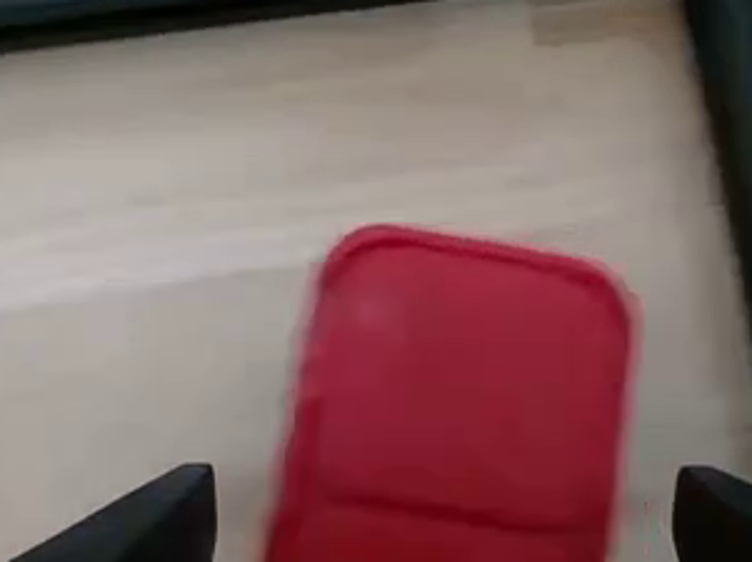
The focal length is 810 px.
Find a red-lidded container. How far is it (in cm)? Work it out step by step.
Pixel: (450, 468)
Opposite edges: (289, 445), (614, 497)
Size in the image = √((614 - 289)² + (497 - 445)²) = 329 px
Real size ≈ 4.6 cm
Distance from the camera = focal length × real size / size in the image = 810 × 4.6 / 329 = 11.3 cm
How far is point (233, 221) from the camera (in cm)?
19.7
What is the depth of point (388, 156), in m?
0.20
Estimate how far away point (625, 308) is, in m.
0.12
